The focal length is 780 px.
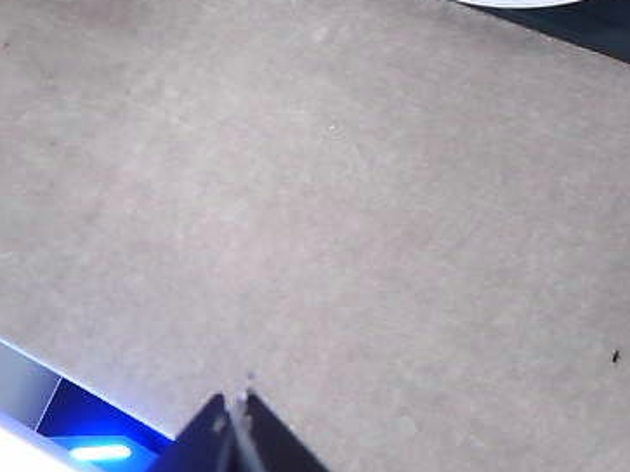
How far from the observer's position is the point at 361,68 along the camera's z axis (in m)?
0.387

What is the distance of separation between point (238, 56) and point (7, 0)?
0.139 metres

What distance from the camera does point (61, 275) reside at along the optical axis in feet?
1.306

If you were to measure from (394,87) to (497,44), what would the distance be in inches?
1.95

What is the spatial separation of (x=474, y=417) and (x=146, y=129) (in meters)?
0.214

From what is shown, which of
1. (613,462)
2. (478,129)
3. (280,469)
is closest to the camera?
(280,469)

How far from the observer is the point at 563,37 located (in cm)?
37.1

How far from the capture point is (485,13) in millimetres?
382

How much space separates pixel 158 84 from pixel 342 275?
139mm

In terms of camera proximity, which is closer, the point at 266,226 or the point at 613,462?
the point at 613,462

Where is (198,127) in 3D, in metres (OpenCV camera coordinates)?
(-0.059, -0.055, 0.396)

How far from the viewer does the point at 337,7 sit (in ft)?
1.291

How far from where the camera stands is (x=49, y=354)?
1.290 ft

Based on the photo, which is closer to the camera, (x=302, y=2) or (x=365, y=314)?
(x=365, y=314)

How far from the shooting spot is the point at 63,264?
1.308 feet

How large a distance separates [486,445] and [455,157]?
0.431 feet

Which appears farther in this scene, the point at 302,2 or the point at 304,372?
the point at 302,2

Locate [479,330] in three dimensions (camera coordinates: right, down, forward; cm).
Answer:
(7.4, 4.3, 36.1)

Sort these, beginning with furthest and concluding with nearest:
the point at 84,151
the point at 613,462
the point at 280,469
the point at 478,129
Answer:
the point at 84,151, the point at 478,129, the point at 613,462, the point at 280,469

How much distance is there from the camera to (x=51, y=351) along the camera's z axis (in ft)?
1.290

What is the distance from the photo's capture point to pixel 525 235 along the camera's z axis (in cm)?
36.4

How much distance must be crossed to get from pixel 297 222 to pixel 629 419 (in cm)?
16.8

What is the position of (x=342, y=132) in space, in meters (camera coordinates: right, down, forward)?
(0.013, -0.050, 0.384)
